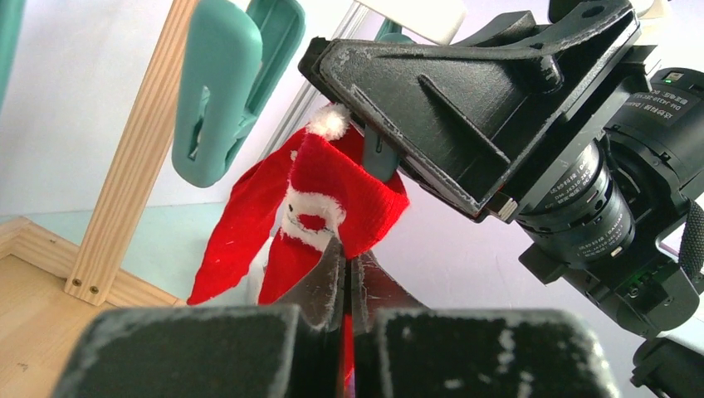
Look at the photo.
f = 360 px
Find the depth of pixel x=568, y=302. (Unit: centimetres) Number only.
70.0
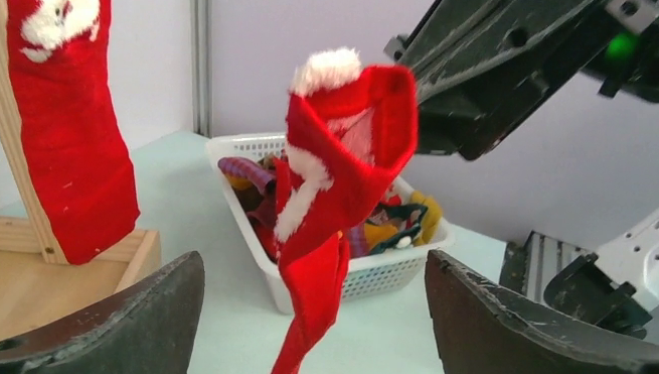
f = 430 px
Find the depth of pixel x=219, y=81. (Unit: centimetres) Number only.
94.1
